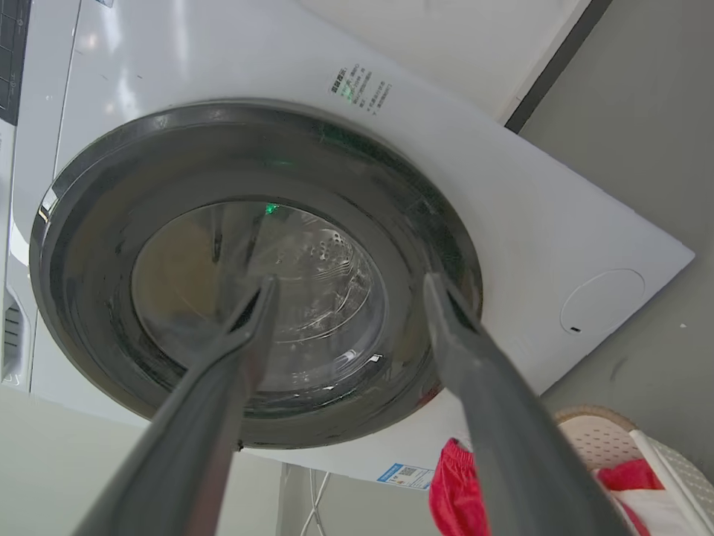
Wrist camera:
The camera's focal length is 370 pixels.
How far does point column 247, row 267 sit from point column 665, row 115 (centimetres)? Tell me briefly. Roughly 69.4 cm.
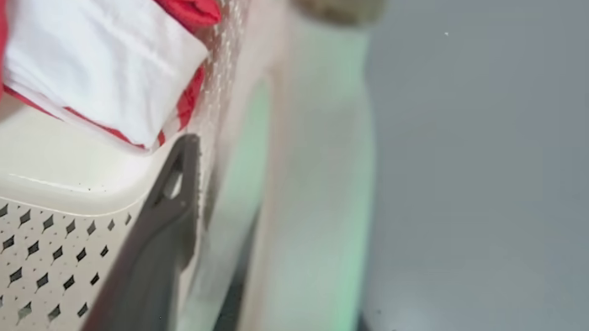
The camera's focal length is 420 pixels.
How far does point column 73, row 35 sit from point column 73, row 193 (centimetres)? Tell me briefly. Roughly 9.7 cm.
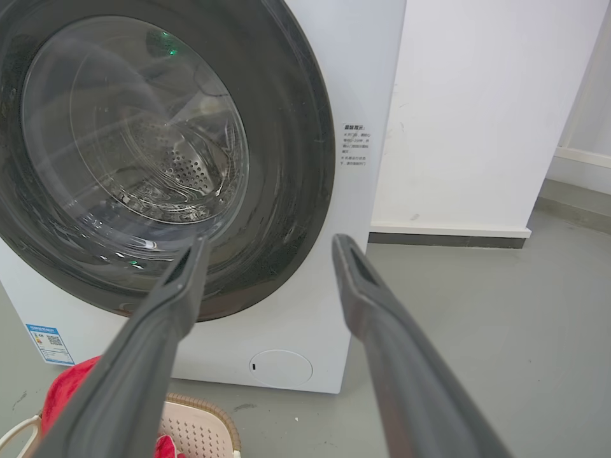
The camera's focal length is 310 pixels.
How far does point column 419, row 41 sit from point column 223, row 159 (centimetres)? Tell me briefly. Roughly 69.1 cm.
